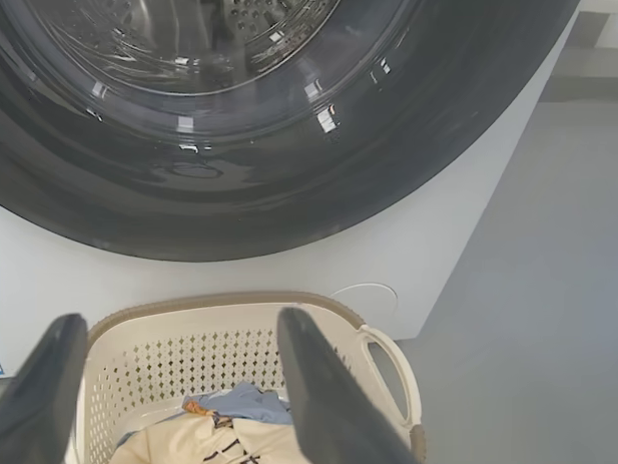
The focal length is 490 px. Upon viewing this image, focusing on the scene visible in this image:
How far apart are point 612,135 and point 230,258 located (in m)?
1.11

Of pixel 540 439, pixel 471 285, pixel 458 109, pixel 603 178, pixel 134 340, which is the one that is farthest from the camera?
pixel 603 178

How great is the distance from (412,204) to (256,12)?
0.751 feet

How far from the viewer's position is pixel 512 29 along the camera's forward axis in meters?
0.36

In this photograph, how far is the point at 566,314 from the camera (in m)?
0.76

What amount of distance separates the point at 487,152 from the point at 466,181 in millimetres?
32

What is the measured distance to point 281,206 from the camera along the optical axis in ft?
1.32

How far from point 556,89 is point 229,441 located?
4.150ft

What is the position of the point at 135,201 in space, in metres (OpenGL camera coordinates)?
(-0.130, 0.023, -0.364)

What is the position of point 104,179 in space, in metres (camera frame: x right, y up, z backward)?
(-0.149, 0.039, -0.347)

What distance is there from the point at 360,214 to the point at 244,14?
18.2 cm

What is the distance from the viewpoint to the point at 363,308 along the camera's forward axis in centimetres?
58.8

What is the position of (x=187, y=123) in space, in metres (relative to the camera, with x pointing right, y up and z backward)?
(-0.095, 0.087, -0.389)

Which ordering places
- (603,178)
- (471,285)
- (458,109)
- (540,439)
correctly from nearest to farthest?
(458,109), (540,439), (471,285), (603,178)

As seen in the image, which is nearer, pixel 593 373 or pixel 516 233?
pixel 593 373

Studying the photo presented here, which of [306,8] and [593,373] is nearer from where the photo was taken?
[306,8]

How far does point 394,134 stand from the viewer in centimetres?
39.3

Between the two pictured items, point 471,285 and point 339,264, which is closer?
point 339,264

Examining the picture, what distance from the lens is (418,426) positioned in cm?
42.1

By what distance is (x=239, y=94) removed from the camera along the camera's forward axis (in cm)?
40.9

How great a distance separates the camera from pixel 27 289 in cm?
42.2

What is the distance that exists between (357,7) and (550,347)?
0.51m

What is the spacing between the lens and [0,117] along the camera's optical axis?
0.967ft
